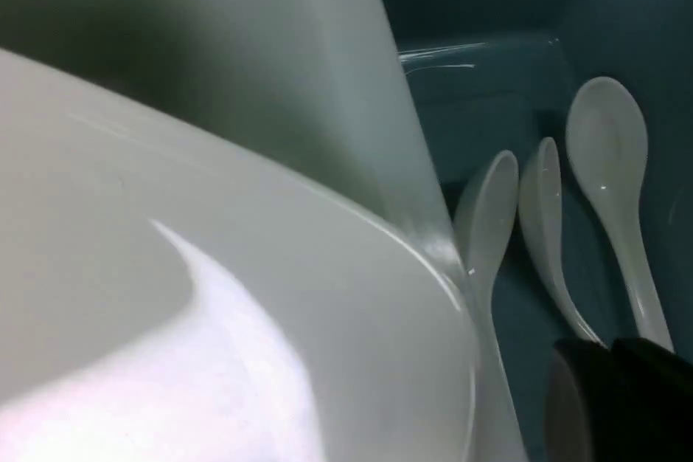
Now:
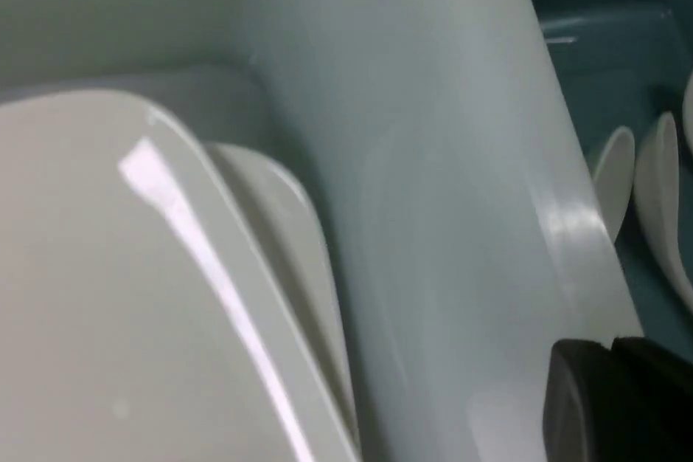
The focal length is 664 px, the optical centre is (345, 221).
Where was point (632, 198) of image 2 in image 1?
[517, 220]
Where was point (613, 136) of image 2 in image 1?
[496, 160]
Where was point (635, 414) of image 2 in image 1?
on the gripper
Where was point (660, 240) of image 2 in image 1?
[543, 261]
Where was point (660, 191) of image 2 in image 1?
[542, 213]
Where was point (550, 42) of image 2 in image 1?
[441, 66]
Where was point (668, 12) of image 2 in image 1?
[554, 41]
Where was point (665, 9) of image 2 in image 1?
[551, 38]
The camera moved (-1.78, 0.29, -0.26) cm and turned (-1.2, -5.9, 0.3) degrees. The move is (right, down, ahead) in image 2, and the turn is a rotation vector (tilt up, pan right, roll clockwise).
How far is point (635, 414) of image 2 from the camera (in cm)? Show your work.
In image 1: it moves with the camera, so can't triangulate
Depth by eye ~ 9.4 cm
